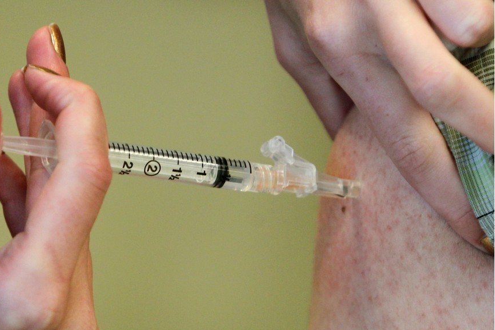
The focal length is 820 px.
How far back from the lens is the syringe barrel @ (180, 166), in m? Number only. 0.285
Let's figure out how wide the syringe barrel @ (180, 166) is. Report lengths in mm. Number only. 11
